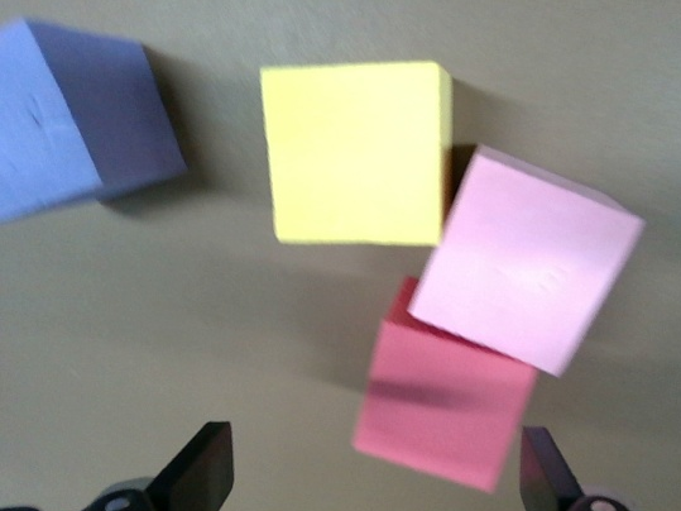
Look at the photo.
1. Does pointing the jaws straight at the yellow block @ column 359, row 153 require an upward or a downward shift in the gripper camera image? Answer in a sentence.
For pointing at the yellow block @ column 359, row 153, the required shift in the wrist image is up.
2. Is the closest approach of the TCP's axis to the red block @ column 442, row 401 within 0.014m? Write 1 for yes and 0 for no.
0
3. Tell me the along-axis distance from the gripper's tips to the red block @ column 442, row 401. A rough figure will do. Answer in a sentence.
Depth-wise, along the approach, the red block @ column 442, row 401 lies in front of the fingers by 0.03m.
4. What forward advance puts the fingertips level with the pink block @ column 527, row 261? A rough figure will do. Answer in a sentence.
The axial distance from the jaws to the pink block @ column 527, row 261 is 0.01m.
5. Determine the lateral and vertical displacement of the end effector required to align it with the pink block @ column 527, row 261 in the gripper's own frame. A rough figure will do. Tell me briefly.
It's 0.05m right and 0.06m up.
